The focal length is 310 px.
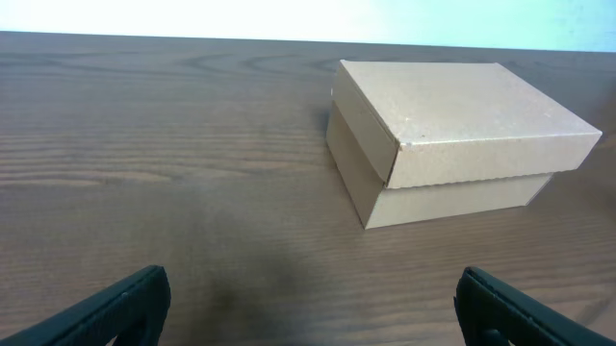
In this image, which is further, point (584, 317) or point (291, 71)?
point (291, 71)

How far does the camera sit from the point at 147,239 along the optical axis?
0.832 ft

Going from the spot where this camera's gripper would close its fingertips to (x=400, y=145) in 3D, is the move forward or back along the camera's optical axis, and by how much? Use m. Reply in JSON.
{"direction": "forward", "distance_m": 0.119}

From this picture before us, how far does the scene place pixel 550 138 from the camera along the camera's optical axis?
25.0cm

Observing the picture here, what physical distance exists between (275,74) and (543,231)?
39.7 centimetres

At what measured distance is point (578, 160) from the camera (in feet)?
0.91

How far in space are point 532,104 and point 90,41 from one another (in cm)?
60.3

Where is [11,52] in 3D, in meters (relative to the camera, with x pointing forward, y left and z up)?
(0.434, 0.419, 0.170)

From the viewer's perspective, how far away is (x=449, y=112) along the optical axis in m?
0.25

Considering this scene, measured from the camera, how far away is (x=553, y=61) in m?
0.68

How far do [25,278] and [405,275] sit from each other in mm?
285

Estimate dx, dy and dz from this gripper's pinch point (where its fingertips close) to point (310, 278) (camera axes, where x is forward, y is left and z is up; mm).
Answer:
(152, -1, -49)

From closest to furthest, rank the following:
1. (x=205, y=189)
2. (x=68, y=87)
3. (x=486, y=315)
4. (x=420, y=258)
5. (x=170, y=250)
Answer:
(x=486, y=315) < (x=170, y=250) < (x=420, y=258) < (x=205, y=189) < (x=68, y=87)

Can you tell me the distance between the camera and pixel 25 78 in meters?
0.39

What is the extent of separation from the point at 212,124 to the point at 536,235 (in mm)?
369

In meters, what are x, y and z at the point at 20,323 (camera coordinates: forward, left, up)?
(0.200, 0.187, -0.097)

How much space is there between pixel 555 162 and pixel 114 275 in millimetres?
375

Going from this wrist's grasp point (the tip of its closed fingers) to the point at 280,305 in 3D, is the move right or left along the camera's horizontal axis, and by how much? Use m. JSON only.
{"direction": "left", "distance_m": 0.021}

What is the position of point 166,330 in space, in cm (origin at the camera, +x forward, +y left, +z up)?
(20.7, 9.6, -10.5)

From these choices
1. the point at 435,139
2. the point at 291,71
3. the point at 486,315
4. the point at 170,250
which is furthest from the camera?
the point at 291,71

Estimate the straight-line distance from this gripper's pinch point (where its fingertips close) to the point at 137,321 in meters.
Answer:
0.05

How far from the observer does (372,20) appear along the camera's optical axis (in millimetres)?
596

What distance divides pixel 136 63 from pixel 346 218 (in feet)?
1.27

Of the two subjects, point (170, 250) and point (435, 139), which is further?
point (170, 250)

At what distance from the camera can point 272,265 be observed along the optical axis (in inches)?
9.88

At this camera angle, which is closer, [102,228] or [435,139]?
[435,139]

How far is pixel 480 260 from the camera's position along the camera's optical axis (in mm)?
279
